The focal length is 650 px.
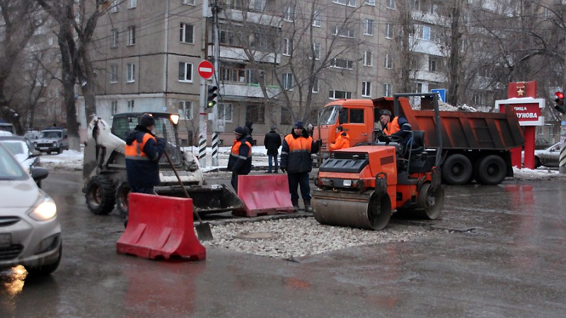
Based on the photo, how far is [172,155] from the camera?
13258 mm

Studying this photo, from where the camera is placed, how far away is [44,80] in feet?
154

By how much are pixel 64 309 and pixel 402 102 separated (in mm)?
15981

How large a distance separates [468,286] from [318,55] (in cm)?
3580

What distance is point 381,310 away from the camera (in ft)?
20.7

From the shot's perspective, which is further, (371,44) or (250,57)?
(371,44)

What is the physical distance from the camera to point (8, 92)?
42.1 m

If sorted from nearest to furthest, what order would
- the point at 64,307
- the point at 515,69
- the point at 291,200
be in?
the point at 64,307 < the point at 291,200 < the point at 515,69

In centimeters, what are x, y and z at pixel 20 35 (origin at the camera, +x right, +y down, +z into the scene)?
(-1356, -639, 3347)

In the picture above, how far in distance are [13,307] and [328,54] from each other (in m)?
32.4

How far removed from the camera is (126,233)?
350 inches

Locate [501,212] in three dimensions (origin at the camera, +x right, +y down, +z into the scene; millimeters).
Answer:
(4936, 1204, 14586)

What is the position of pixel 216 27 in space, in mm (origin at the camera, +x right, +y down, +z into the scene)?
(-2739, -5464, 26797)

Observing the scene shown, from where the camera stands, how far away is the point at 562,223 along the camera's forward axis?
12961 mm

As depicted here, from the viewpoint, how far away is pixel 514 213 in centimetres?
1450

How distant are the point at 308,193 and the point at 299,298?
6.66 meters

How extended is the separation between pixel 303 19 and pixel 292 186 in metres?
25.6

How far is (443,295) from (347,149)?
476cm

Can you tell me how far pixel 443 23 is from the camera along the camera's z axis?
3634 centimetres

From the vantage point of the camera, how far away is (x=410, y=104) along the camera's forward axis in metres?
21.4

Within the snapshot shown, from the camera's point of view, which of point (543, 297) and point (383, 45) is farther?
point (383, 45)

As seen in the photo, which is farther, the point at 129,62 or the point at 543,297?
the point at 129,62

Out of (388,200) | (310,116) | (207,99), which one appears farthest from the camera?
(310,116)
